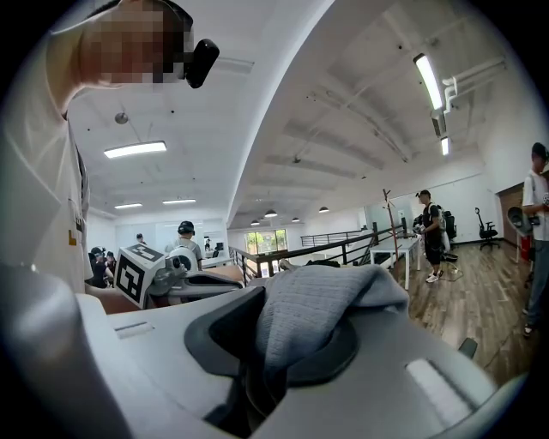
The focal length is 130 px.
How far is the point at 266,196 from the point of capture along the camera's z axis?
6.775m

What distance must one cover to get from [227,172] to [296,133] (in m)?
2.829

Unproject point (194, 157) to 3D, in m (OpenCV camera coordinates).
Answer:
(-2.386, -1.943, 3.274)

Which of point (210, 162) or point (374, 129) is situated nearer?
point (374, 129)

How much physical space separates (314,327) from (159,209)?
23.856 ft

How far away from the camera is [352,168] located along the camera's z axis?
515.9 cm

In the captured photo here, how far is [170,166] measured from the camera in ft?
10.992

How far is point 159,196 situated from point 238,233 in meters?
4.610

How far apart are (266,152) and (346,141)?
3.401 meters

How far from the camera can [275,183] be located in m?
5.480

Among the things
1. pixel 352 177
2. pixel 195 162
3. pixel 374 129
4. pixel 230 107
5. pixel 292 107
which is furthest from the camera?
pixel 352 177

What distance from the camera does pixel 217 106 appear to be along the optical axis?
191.6 centimetres

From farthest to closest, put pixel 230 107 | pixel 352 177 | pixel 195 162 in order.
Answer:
pixel 352 177
pixel 195 162
pixel 230 107

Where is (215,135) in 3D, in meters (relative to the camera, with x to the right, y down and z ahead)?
(-1.448, -2.138, 2.698)

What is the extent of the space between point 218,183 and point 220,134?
2.685 metres

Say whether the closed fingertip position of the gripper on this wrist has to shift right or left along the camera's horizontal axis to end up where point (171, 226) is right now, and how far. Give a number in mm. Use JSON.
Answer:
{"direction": "left", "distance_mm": 4761}

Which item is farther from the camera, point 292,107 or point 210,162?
point 210,162

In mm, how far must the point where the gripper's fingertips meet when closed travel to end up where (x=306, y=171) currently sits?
5757

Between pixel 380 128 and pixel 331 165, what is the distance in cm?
266.0

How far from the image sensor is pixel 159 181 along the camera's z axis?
3.869m

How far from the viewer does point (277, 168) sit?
472.2 centimetres

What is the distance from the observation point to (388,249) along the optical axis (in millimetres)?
2042

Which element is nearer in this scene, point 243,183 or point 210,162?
point 243,183

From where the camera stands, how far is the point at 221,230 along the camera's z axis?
613.8 cm

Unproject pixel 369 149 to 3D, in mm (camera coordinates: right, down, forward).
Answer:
(3301, -2544, 3588)

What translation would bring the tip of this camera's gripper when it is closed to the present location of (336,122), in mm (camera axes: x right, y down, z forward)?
(1511, -2485, 2401)
